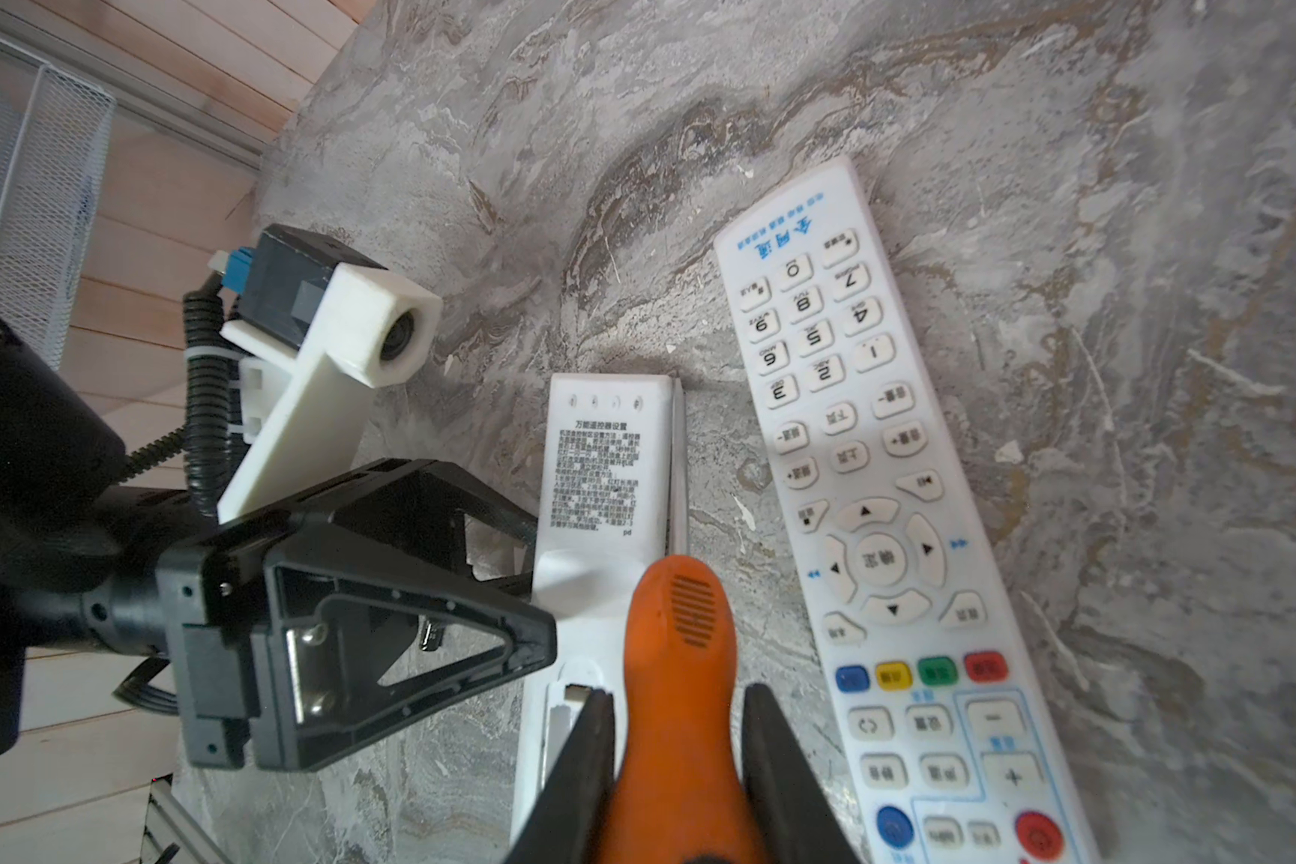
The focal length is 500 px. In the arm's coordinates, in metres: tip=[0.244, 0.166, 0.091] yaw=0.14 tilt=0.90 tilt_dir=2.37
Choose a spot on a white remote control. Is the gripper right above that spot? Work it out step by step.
White remote control: at (967, 791)
Going straight down, the gripper lands at: (820, 645)
Error right in the picture ≈ 0.039 m
Error up in the picture ≈ -0.023 m
Picture right, in the arm's axes = (cos(yaw), sin(yaw)) = (cos(0.14), sin(0.14)) = (0.990, 0.140)
Picture up, in the arm's axes = (-sin(yaw), cos(yaw)) = (-0.140, 0.990)
Move = error right × picture right + error up × picture up = 0.039 × (0.990, 0.140) + (-0.023) × (-0.140, 0.990) = (0.042, -0.017) m
Goal = tip + move = (0.244, 0.166) + (0.042, -0.017) = (0.286, 0.149) m
Distance to move = √(0.042² + (-0.017)²) = 0.045 m
Lined up (within 0.02 m)? 0.045 ≥ 0.02, so no
